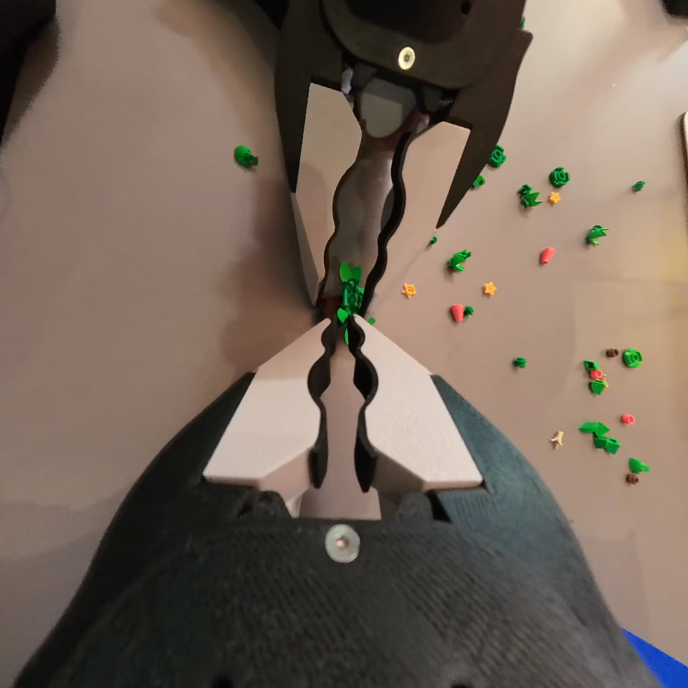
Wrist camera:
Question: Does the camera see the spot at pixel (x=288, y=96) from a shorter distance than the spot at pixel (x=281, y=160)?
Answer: Yes.

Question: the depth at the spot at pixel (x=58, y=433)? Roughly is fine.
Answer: 0.14 meters.

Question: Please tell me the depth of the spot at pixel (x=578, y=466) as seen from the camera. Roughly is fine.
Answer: 0.22 meters.

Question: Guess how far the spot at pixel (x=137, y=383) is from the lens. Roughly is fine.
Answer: 0.16 meters.

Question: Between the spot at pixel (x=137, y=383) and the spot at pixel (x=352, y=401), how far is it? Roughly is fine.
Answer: 0.12 meters.

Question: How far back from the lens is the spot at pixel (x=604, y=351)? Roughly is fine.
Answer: 0.24 meters.

